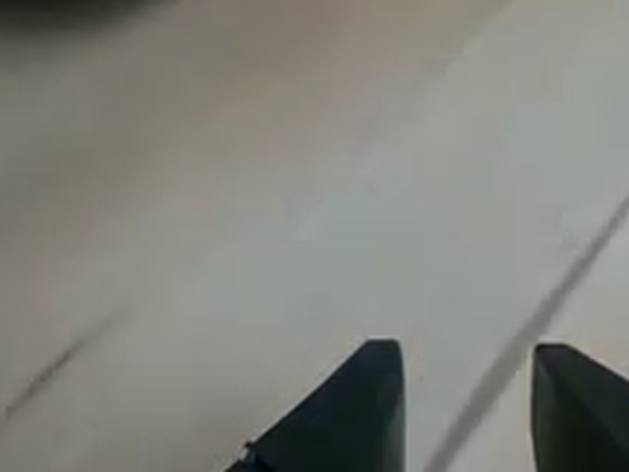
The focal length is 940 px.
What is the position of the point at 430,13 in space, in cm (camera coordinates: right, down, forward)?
(2.2, -4.3, 17.7)

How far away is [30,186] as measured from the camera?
15.1 centimetres

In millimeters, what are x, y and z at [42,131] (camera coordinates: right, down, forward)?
(-43, -17, 154)

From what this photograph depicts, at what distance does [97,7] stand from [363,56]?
4.7 centimetres

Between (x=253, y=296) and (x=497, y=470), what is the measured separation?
0.048 meters

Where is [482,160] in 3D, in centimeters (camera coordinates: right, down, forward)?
(3.1, -1.4, 16.8)

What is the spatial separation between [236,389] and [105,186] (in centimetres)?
3.9

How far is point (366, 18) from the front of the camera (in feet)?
0.569

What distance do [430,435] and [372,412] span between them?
0.221ft

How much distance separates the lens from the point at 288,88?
0.165m

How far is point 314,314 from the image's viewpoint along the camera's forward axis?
0.152 meters

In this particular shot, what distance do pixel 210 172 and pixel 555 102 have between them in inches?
2.63

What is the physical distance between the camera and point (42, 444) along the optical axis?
0.452 feet

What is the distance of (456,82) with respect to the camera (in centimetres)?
17.2

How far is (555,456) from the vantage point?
90 mm

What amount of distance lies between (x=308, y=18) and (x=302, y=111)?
0.019 meters

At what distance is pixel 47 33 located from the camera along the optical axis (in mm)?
160

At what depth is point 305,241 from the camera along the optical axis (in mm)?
156
